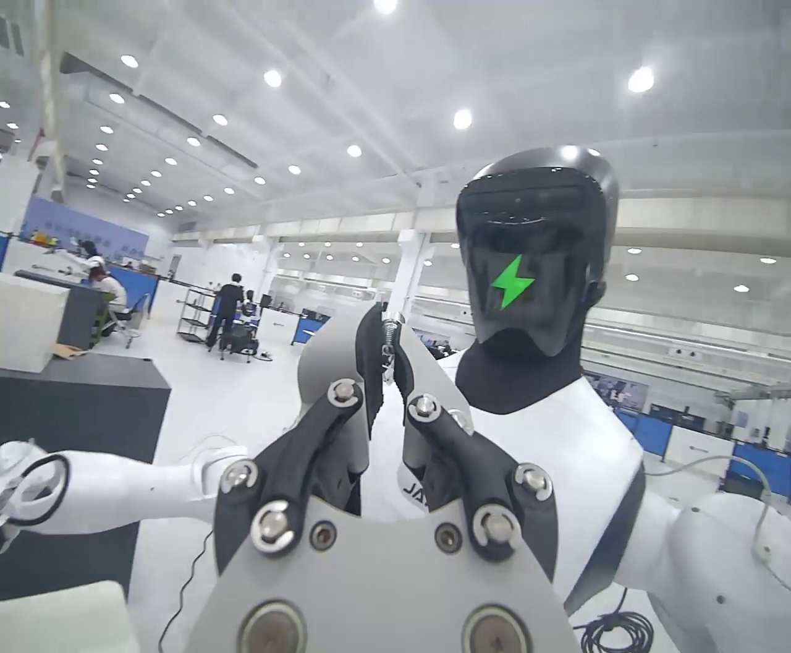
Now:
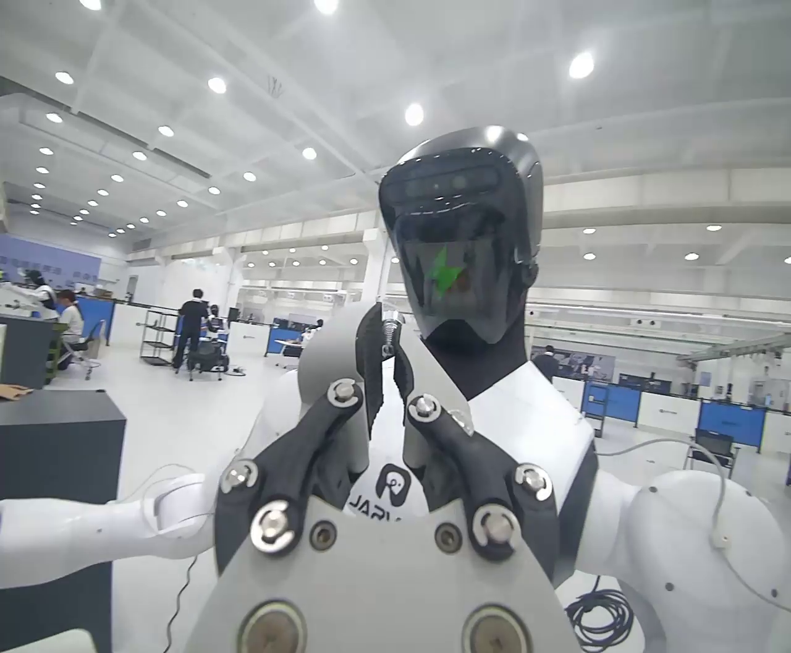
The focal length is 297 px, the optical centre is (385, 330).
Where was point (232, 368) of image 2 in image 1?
[260, 353]
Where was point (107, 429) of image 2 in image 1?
[152, 396]
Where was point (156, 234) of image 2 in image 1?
[201, 217]
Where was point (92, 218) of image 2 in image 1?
[144, 197]
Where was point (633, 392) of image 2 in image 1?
[663, 424]
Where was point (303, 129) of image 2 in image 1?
[350, 126]
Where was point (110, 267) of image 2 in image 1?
[157, 245]
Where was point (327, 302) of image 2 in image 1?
[356, 298]
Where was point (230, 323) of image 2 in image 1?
[262, 309]
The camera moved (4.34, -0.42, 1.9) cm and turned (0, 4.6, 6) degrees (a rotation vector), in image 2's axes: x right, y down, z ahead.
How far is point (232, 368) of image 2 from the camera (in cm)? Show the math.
In image 1: (260, 353)
Lens distortion: small
Without the rotation = (260, 353) rotated by (0, -4.6, -6) degrees = (234, 369)
Disparity in x = 234 − 232 = 2 px, too small to triangulate
Depth ≈ 557.2 cm
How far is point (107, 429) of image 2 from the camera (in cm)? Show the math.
In image 1: (152, 396)
Lens distortion: too large to triangulate
Depth ≈ 86.7 cm
